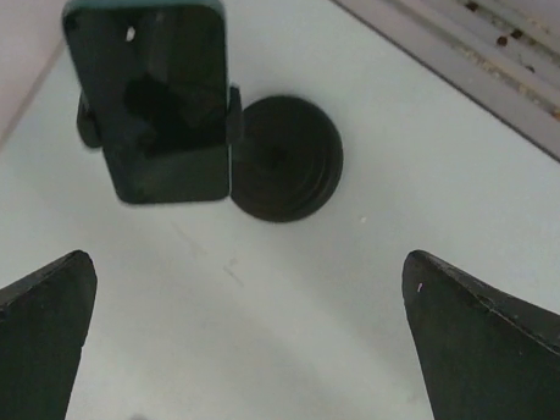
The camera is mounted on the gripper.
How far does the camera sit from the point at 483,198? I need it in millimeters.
414 mm

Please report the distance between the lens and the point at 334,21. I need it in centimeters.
45.9 cm

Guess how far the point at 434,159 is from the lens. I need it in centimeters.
42.7 cm

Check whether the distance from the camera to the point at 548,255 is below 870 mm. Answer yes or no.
Yes

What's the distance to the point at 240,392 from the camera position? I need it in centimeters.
48.1 cm

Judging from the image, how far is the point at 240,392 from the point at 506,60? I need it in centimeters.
36.4 cm

